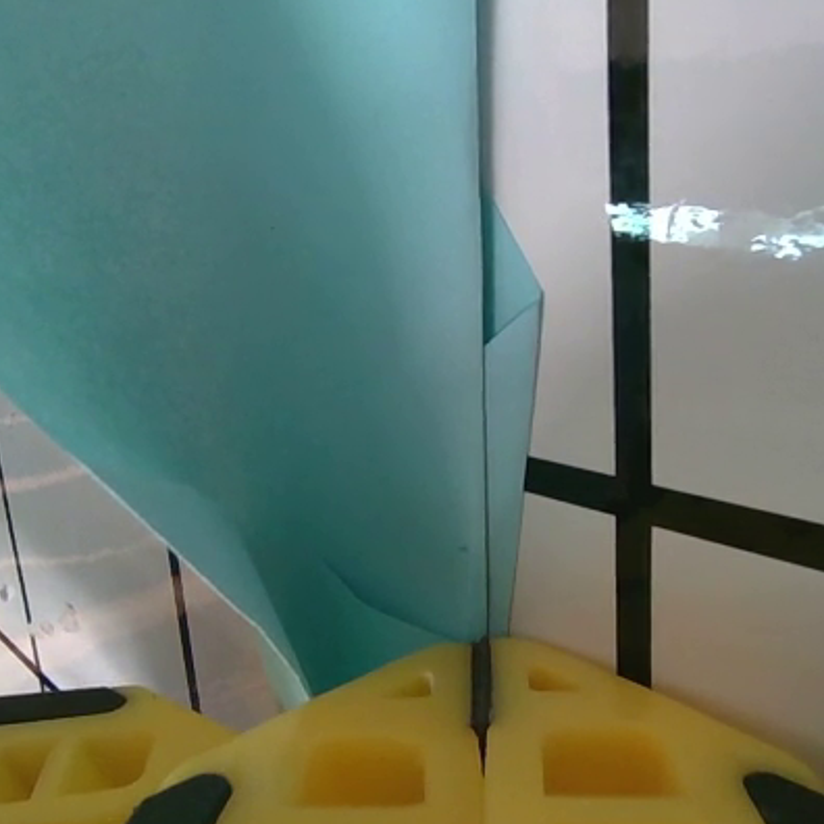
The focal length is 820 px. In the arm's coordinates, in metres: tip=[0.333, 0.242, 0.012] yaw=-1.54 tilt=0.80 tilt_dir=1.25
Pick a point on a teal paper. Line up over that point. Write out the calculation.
Teal paper: at (155, 117)
Spot straight below the gripper: (500, 678)
Gap right in the image ≈ -0.036 m
Gap up in the image ≈ 0.064 m
Image right, in the arm's axes = (cos(yaw), sin(yaw)) = (cos(-1.54), sin(-1.54)) = (0.031, -1.000)
Image up, in the arm's axes = (-sin(yaw), cos(yaw)) = (1.000, 0.031)
Move = gap right × image right + gap up × image up = -0.036 × (0.031, -1.000) + 0.064 × (1.000, 0.031) = (0.063, 0.038) m
New position = tip + move = (0.333, 0.242) + (0.063, 0.038) = (0.396, 0.280) m
Length of the move = √(0.063² + 0.038²) = 0.074 m
Lined up already (within 0.02 m)? 0.074 ≥ 0.02, so no
